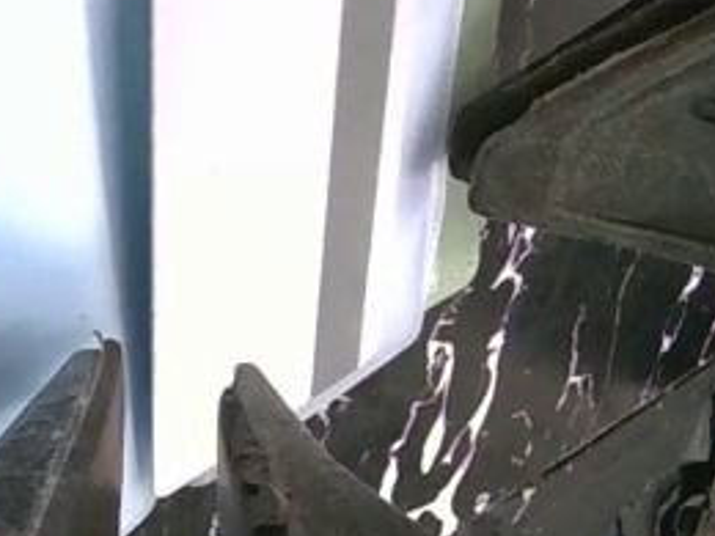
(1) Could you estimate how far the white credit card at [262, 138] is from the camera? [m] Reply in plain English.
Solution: 0.166 metres from the camera.
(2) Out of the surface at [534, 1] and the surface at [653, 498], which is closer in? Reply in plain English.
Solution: The surface at [534, 1] is closest.
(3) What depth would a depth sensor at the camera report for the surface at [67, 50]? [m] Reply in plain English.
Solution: The camera is 0.136 metres from the surface at [67, 50].
